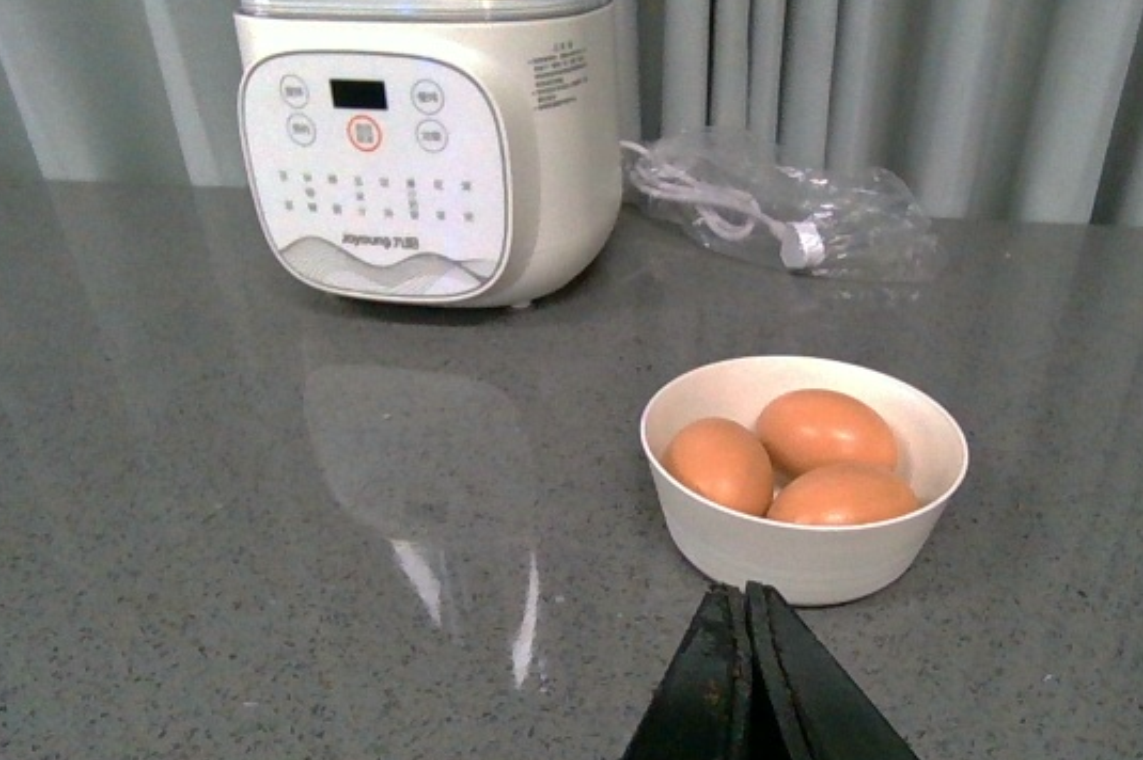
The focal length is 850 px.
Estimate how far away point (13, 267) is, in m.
0.58
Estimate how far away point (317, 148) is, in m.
0.45
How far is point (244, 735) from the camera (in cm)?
25.3
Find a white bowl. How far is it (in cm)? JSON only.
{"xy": [817, 566], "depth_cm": 28.0}
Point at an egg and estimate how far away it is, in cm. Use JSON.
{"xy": [714, 455], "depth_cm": 31.1}
